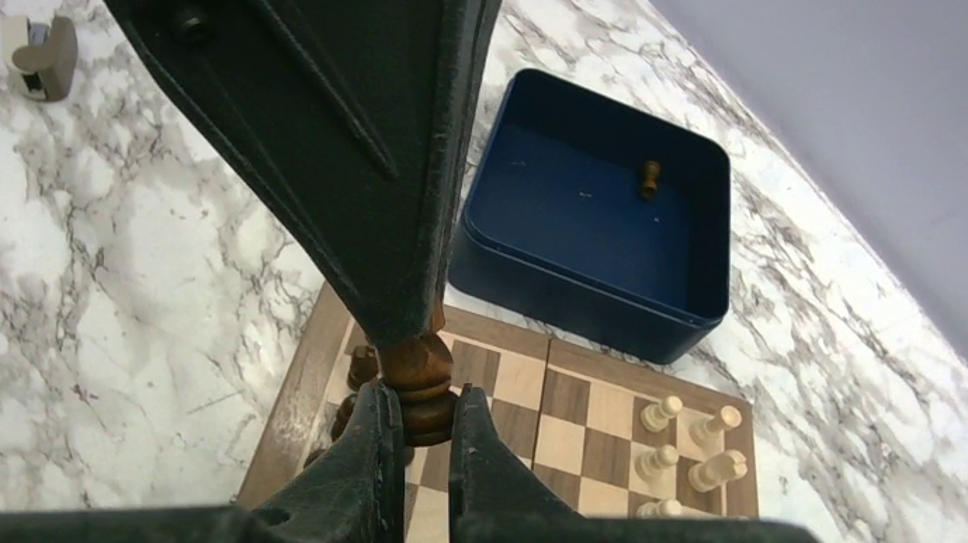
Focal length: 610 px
From the image, the width of the blue box @ (x=603, y=261) is estimated at twenty centimetres.
From the blue box @ (x=603, y=261) to the board @ (x=569, y=394) it is fourteen centimetres.
